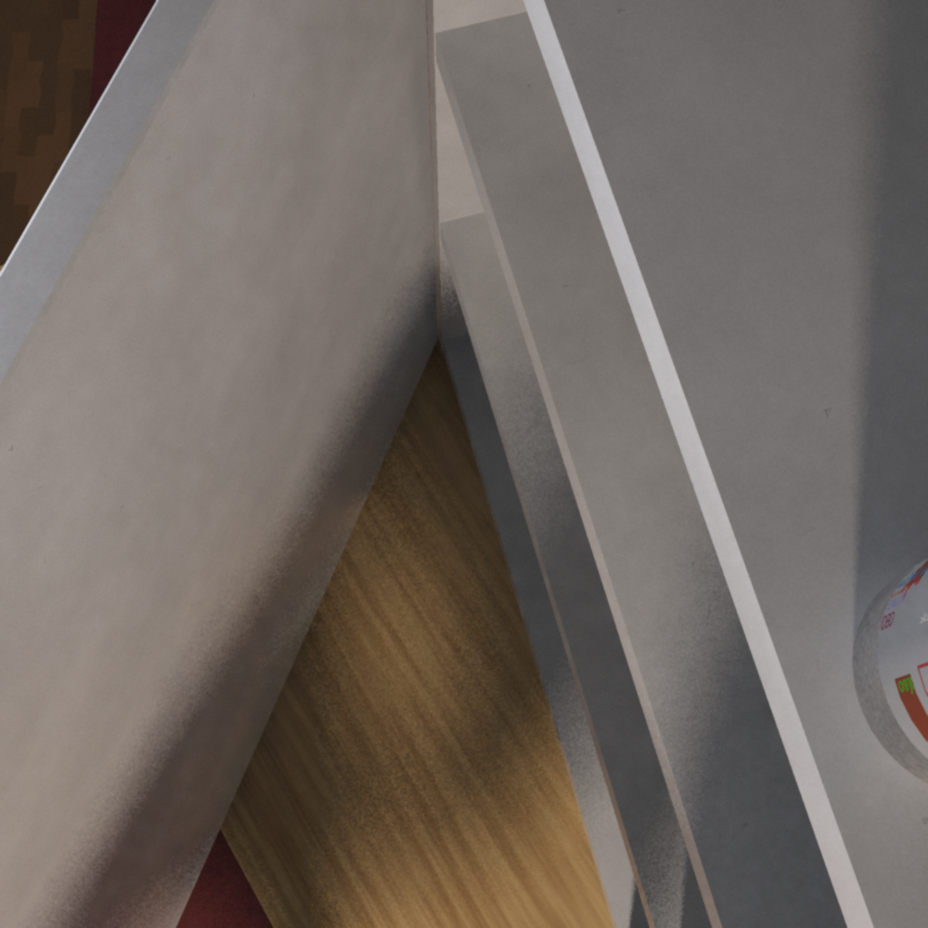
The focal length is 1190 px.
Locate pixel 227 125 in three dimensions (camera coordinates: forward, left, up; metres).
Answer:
(0.313, 0.062, 0.089)

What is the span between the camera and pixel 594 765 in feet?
2.168

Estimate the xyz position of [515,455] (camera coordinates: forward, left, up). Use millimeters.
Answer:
(559, -24, 4)

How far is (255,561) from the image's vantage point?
516 mm

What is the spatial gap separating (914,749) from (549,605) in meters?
0.472

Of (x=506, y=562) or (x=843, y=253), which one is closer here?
(x=843, y=253)

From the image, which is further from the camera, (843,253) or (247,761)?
(247,761)

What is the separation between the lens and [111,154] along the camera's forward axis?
0.880 feet

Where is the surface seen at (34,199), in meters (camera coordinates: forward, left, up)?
(1.594, 0.576, 0.354)

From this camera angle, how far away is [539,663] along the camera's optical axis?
2.222 feet

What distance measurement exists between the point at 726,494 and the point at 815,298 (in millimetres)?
50

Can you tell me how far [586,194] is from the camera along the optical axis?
1.421 ft

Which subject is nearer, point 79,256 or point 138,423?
point 79,256

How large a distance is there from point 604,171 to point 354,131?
0.579ft

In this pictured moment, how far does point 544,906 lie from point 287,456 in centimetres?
31.5

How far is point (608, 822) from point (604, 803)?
1.0 centimetres

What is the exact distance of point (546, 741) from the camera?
68.1 cm

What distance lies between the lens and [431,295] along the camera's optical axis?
676 millimetres

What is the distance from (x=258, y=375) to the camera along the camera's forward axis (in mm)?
420

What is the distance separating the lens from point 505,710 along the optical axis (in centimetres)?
68.6

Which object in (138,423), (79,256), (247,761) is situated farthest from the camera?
(247,761)

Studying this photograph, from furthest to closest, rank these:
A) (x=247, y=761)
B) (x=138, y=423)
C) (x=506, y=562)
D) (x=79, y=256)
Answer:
(x=506, y=562) → (x=247, y=761) → (x=138, y=423) → (x=79, y=256)

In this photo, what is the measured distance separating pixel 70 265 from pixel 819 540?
171 mm
